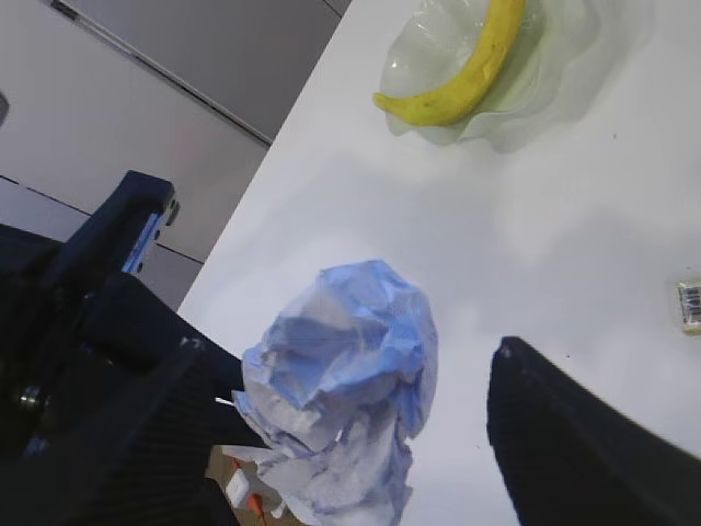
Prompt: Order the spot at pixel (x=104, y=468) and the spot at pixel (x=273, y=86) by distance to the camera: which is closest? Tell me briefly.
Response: The spot at pixel (x=104, y=468), it seems.

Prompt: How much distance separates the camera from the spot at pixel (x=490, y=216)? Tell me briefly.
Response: Looks like 48.8cm.

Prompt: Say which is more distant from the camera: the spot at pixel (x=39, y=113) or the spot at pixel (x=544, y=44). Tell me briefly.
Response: The spot at pixel (x=39, y=113) is deeper.

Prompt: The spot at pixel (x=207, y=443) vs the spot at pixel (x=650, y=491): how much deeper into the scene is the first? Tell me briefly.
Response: About 4.8cm.

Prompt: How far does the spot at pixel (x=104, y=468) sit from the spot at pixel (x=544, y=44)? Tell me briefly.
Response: They're about 55.2cm apart.

